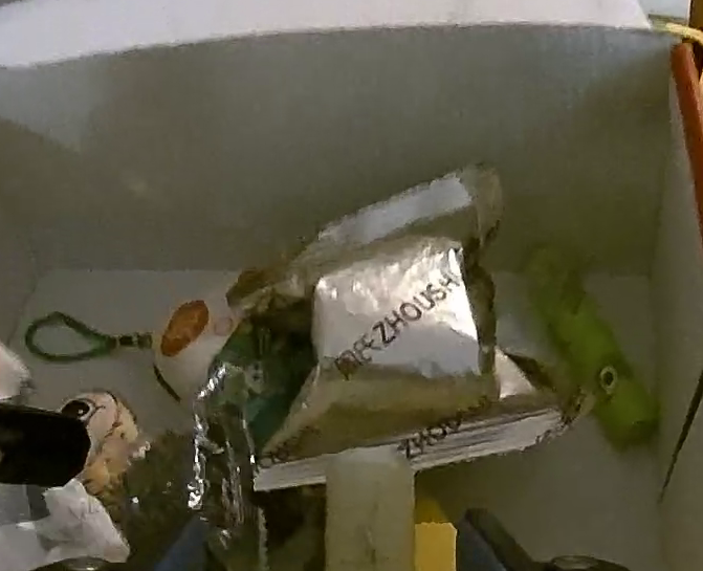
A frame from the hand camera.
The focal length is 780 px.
d(the surface at (249, 233), the silver foil packet at (402, 323)) = 118 millimetres
measured distance the pale bottle at (366, 543) to the green toy at (601, 354) = 114 millimetres
the surface at (26, 129) vs the pale bottle at (366, 543) closest = The pale bottle at (366, 543)
